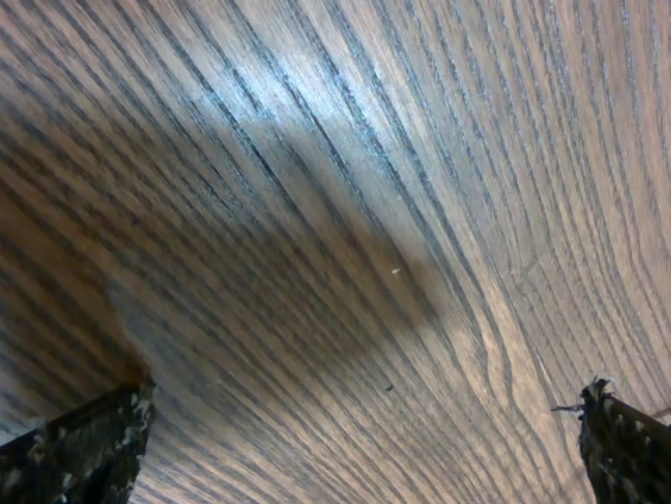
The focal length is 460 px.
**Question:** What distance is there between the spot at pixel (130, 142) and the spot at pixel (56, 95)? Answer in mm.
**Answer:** about 12 mm

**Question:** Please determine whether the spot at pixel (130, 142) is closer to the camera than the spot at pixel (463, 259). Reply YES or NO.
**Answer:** YES

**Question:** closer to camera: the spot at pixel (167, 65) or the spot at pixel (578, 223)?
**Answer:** the spot at pixel (167, 65)

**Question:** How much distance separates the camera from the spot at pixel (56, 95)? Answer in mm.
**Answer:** about 74 mm

